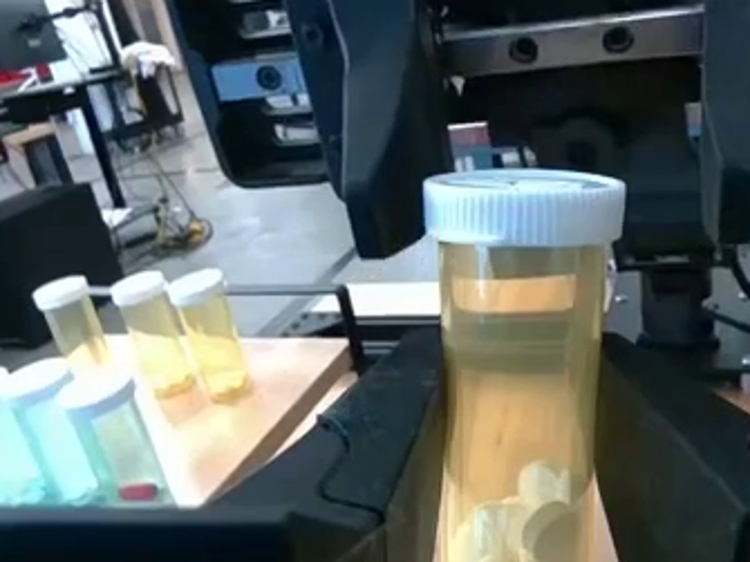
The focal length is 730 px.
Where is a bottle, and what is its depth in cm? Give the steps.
Pixel: (200, 289)
Edges: (192, 272), (226, 400)
Size in pixels = √((226 - 192)² + (400 - 272)²) = 132 px
Physical size ≈ 6.6 cm
Depth = focal length · physical size / size in pixels = 730 · 6.6 / 132 = 36.5 cm
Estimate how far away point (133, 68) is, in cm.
453.1
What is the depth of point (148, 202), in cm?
422.7
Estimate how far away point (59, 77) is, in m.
3.967
